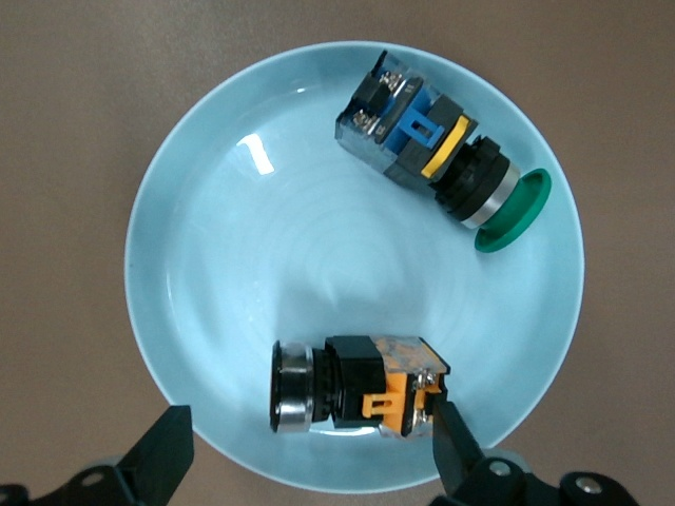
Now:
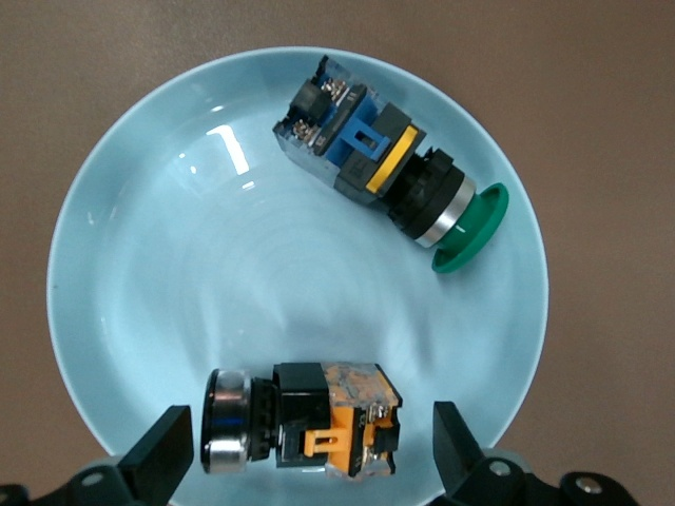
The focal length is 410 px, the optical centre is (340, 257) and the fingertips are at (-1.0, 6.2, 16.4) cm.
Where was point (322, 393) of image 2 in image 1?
[378, 362]
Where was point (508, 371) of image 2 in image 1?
[541, 349]
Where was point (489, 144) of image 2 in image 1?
[532, 132]
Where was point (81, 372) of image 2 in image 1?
[154, 344]
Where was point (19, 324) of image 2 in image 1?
[92, 300]
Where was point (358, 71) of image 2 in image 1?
[414, 64]
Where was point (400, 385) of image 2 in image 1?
[443, 356]
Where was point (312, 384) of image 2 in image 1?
[367, 354]
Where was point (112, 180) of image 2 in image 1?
[179, 169]
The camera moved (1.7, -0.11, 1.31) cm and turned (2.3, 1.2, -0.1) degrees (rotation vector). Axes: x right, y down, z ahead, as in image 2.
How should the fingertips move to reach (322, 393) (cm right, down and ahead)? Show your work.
In image 1: (378, 362)
Lens distortion: small
Corrected for the turn = (378, 362) rotated by (-2.3, -1.2, 0.1) degrees = (370, 380)
Shift in x = 370 − 322 = 48 px
Pixels from centre = 370 − 340 = 30 px
Depth = (focal length × move right − pixels from centre × move ahead) / shift = (410 × 1.7 − 30 × 1.31) / 48 = (697 − 39.3) / 48 = 657.7 / 48 = 13.7 cm
Right of the camera = (x − centre x) × depth / focal length = (322 − 340) × 13.7 / 410 = -0.6 cm
Down from the camera = (y − centre y) × depth / focal length = (393 − 257) × 13.7 / 410 = 4.5 cm
Offset = (right, down, depth) − fingertips = (-0.6, 4.5, 13.7) − (-1.0, 6.2, 16.4) = (0.4, -1.7, -2.7) cm
Between the fingers? no
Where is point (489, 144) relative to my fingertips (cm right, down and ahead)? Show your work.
In image 1: (532, 132)
Lens distortion: small
Corrected for the turn = (532, 132) rotated by (-2.3, -1.2, 0.1) degrees = (520, 151)
Shift in x = 520 − 489 = 31 px
Pixels from centre = 520 − 340 = 180 px
Depth = (focal length × move right − pixels from centre × move ahead) / shift = (410 × 1.7 − 180 × 1.31) / 31 = (697 − 235.8) / 31 = 461.2 / 31 = 14.9 cm
Right of the camera = (x − centre x) × depth / focal length = (489 − 340) × 14.9 / 410 = 5.4 cm
Down from the camera = (y − centre y) × depth / focal length = (144 − 257) × 14.9 / 410 = -4.1 cm
Offset = (right, down, depth) − fingertips = (5.4, -4.1, 14.9) − (-1.0, 6.2, 16.4) = (6.4, -10.3, -1.5) cm
Between the fingers? no
